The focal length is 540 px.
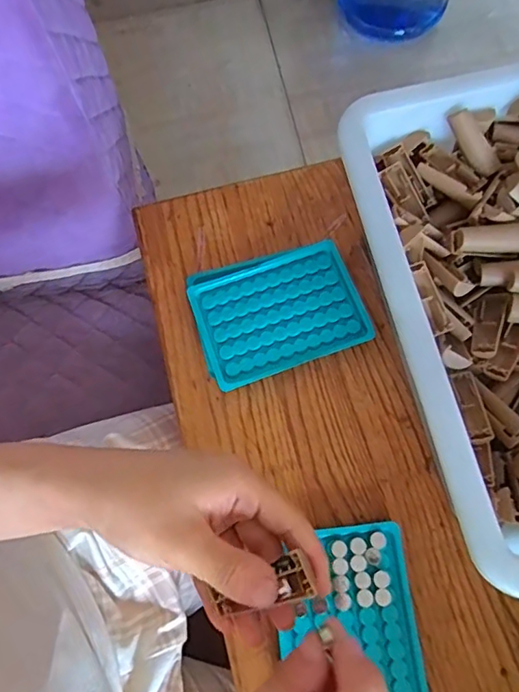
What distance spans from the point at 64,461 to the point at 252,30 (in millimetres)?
1180

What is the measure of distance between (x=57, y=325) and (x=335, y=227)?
0.295 metres

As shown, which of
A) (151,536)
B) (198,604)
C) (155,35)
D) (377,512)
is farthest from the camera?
(155,35)

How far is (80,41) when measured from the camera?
1.460ft

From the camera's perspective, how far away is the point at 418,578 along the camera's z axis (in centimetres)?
39.2

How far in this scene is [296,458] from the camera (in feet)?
1.379

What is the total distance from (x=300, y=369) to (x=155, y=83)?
0.945m

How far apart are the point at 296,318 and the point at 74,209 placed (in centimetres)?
22.6

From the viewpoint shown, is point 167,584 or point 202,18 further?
point 202,18

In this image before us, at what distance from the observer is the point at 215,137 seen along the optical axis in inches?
44.66

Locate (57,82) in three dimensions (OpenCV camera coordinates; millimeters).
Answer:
(-143, -186, 381)

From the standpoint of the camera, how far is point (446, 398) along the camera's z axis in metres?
0.313

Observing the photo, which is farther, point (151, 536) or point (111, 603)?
point (111, 603)

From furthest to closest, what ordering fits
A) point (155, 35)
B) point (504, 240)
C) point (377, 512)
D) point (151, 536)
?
point (155, 35), point (377, 512), point (504, 240), point (151, 536)

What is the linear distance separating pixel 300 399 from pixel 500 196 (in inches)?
8.15

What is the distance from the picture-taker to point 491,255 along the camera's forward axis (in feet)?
1.204

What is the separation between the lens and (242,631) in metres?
0.256

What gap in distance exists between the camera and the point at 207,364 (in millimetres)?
434

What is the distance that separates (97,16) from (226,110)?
0.392 metres

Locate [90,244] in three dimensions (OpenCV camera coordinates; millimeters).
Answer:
(-167, -99, 529)

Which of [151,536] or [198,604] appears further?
[198,604]

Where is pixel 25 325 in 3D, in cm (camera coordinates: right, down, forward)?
(-24.0, -2.1, 55.3)

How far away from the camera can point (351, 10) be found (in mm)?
1090
